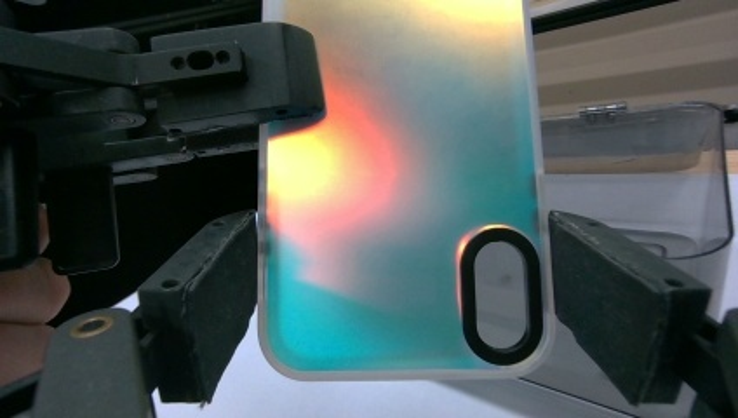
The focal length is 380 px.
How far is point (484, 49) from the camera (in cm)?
10.0
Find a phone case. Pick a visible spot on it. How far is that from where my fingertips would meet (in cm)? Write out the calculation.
Where the fingertips would meet: at (397, 237), depth ≈ 11.2 cm
Phone case: at (401, 178), depth ≈ 9.7 cm
Forward = object depth − fingertip depth = 9.7 − 11.2 = -1.5 cm
Right of the fingertips ≈ 0.0 cm
Down from the fingertips ≈ -1.6 cm
Straight-line distance = √(forward² + right² + down²) = √((-1.5)² + 0.0² + (-1.6)²) = 2.2 cm
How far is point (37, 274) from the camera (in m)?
0.10
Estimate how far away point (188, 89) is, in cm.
8.7
